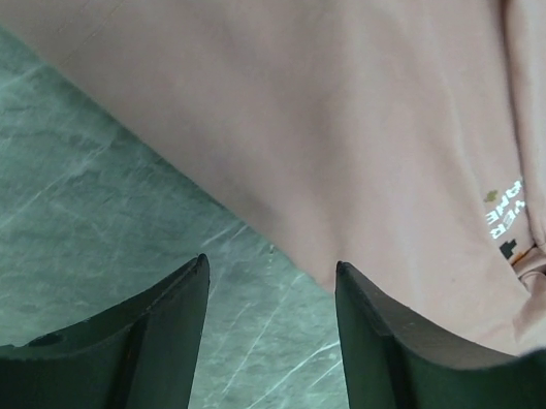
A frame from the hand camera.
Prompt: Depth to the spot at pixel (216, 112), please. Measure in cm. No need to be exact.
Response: 17cm

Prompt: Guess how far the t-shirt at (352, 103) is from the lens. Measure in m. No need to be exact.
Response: 0.19m

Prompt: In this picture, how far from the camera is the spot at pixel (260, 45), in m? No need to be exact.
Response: 0.16m

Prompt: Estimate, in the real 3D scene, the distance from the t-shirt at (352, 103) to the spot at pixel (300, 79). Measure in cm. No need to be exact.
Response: 3cm

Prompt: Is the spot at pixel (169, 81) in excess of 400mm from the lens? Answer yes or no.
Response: no

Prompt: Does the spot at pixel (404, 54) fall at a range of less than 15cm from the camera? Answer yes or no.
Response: no

